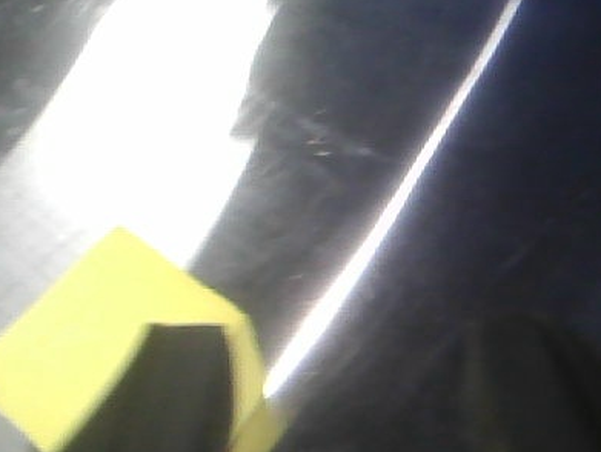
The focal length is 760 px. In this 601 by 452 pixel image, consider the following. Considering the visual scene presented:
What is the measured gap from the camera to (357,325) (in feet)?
0.952

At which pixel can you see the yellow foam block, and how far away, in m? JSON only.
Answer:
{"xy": [74, 335], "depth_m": 0.204}

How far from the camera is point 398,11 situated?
1.229ft

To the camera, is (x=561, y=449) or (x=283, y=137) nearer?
(x=561, y=449)

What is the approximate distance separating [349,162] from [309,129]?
26 millimetres

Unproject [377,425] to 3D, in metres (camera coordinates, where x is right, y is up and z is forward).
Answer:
(0.027, -0.069, 0.271)

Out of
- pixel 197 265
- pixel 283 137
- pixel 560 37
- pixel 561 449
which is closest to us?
pixel 561 449

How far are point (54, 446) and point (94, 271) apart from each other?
0.145 ft

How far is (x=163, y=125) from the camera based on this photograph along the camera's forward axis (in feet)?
1.128

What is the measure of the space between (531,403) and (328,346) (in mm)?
201

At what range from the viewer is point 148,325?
0.664ft

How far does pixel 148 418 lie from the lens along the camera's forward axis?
0.285 ft

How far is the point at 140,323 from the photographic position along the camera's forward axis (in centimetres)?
20.2

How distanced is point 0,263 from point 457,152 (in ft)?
0.630

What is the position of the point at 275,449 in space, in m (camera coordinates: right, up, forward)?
(-0.008, -0.076, 0.269)

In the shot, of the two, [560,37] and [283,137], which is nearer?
[283,137]

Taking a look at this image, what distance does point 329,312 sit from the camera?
293mm

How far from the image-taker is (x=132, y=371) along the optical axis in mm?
95
